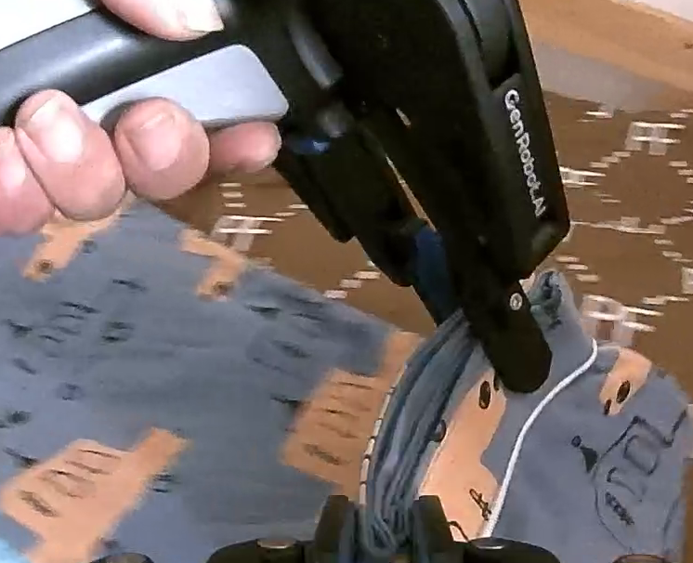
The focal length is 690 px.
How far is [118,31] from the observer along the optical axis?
12.9 centimetres

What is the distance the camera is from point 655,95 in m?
0.505

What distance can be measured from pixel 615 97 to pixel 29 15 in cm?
50.0

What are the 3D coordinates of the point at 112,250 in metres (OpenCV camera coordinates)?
(-0.120, -0.018, 0.344)

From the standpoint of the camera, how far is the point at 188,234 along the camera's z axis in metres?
0.357

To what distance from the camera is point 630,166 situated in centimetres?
44.2

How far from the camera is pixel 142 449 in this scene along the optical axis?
0.824ft

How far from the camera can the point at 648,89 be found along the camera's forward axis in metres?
0.507

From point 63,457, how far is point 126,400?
41 millimetres

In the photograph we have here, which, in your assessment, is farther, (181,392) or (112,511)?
(181,392)

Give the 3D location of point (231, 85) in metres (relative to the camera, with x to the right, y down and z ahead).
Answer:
(-0.026, -0.044, 0.150)

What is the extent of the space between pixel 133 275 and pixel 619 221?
0.913 ft

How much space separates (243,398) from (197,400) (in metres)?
0.019

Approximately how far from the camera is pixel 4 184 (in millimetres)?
124

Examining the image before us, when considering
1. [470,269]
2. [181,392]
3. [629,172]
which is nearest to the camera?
[470,269]

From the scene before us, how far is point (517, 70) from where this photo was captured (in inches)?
5.12

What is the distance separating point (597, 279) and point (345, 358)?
13.3 cm

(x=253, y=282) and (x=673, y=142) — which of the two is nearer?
(x=253, y=282)

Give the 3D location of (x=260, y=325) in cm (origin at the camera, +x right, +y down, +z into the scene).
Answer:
(-3.8, 1.9, 30.9)

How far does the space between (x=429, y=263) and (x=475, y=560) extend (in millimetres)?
125

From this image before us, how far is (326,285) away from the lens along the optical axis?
334 millimetres

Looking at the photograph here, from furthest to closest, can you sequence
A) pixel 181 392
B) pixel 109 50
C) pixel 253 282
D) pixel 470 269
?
pixel 253 282, pixel 181 392, pixel 470 269, pixel 109 50

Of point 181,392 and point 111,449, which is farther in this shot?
point 181,392
